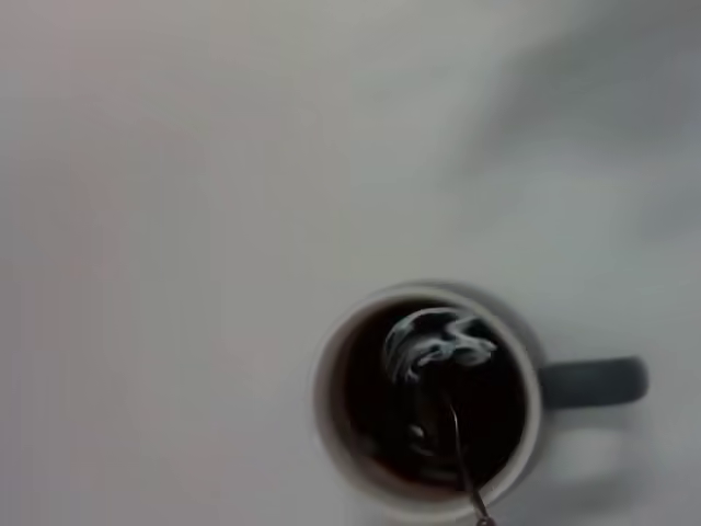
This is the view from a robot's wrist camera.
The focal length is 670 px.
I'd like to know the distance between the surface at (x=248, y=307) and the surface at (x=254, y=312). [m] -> about 0.005m
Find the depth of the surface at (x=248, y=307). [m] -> about 0.342m
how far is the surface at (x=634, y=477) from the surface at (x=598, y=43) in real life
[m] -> about 0.194m
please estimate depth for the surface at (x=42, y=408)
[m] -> about 0.366m
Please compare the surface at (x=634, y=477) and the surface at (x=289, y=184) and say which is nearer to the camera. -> the surface at (x=634, y=477)
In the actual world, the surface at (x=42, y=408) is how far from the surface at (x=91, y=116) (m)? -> about 0.163m
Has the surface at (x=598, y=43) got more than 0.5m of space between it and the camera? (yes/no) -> no
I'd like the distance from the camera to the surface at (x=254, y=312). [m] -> about 0.340m
